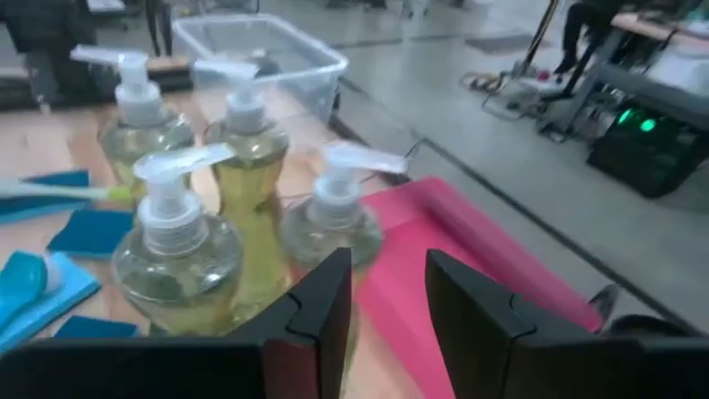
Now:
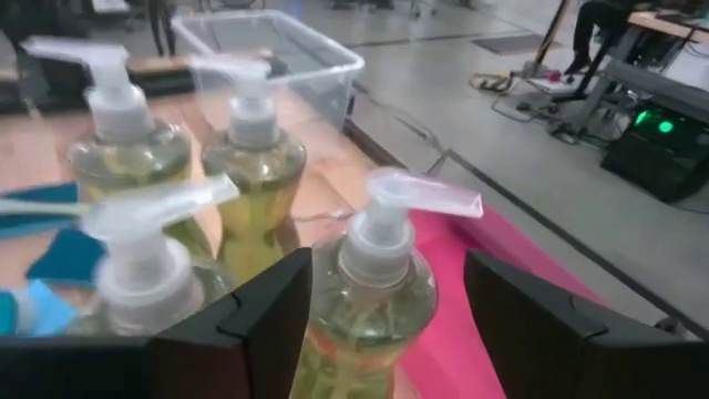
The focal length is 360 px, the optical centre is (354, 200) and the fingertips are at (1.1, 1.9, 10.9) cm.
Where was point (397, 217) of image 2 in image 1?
[348, 175]
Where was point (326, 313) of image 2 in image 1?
[299, 248]
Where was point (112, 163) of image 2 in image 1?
[132, 143]
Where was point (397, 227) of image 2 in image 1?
[348, 182]
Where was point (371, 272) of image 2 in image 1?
[329, 216]
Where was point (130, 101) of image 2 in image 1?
[148, 95]
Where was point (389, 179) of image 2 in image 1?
[343, 148]
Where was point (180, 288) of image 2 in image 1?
[193, 220]
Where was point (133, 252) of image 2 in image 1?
[163, 191]
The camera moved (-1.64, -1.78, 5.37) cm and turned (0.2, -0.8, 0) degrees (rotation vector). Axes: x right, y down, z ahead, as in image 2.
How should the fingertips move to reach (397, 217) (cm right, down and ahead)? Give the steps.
Same point in image 1: (348, 175)
Lens distortion: small
With the camera's turn undone = (348, 175) rotated by (-0.2, 0.8, 0) degrees = (353, 176)
Shift in x = 353 - 397 = -44 px
Pixels from centre = 353 - 354 = -1 px
Depth = (focal length * move right - pixels from centre * move ahead) / shift = (360 * (-1.64) - (-1) * 5.37) / (-44) = (-590.4 - (-5.37)) / (-44) = -585.03 / (-44) = 13.3 cm
Right of the camera = (x - centre x) * depth / focal length = (397 - 354) * 13.3 / 360 = 1.6 cm
Down from the camera = (y - centre y) * depth / focal length = (217 - 200) * 13.3 / 360 = 0.6 cm
Offset = (right, down, depth) - fingertips = (1.6, 0.6, 13.3) - (1.1, 1.9, 10.9) = (0.5, -1.3, 2.4) cm
Between the fingers? no
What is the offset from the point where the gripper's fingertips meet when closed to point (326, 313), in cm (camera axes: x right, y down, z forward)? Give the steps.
Same point in image 1: (299, 248)
Lens distortion: small
With the camera's turn undone = (299, 248) rotated by (-0.2, 0.8, 0) degrees = (304, 249)
Shift in y = 249 - 313 = -64 px
Pixels from centre = 249 - 200 = 49 px
Depth = (focal length * move down - pixels from centre * move ahead) / shift = (360 * (-1.78) - 49 * 5.37) / (-64) = (-640.8 - 263.13) / (-64) = -903.93 / (-64) = 14.1 cm
Right of the camera = (x - centre x) * depth / focal length = (326 - 354) * 14.1 / 360 = -1.1 cm
Down from the camera = (y - centre y) * depth / focal length = (313 - 200) * 14.1 / 360 = 4.4 cm
Offset = (right, down, depth) - fingertips = (-1.1, 4.4, 14.1) - (1.1, 1.9, 10.9) = (-2.2, 2.5, 3.2) cm
Between the fingers? no
